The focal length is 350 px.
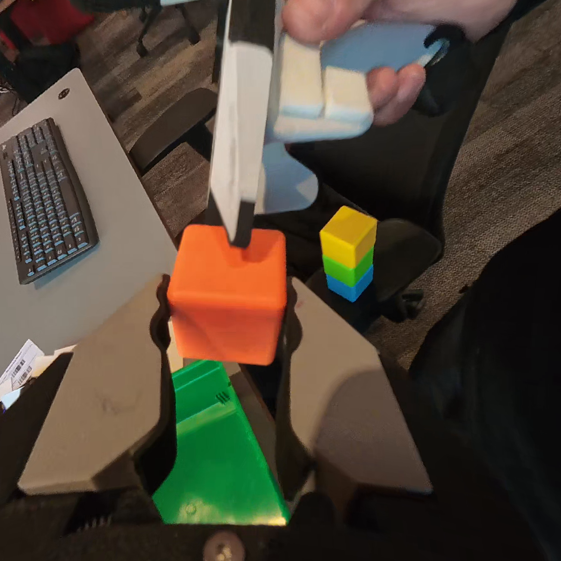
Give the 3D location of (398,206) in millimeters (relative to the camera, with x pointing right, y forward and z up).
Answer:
(191, 649, 121)

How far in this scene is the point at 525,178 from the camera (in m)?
1.287

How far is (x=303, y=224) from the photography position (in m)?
0.662

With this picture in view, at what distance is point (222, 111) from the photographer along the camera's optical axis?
0.403 ft

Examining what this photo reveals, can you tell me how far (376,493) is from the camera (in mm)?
62

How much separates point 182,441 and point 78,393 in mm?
334

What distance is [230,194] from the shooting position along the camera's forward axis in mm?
119

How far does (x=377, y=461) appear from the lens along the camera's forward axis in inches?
2.63

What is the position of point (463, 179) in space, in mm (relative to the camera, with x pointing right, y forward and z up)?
(600, 1337, 332)

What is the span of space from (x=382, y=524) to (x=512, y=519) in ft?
0.072

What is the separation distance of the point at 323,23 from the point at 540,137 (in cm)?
150.3

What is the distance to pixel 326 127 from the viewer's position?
0.137 m

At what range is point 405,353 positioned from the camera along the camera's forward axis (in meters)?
1.106

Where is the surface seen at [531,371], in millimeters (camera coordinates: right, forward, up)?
(157, 247, -61)

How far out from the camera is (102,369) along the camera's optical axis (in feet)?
0.260
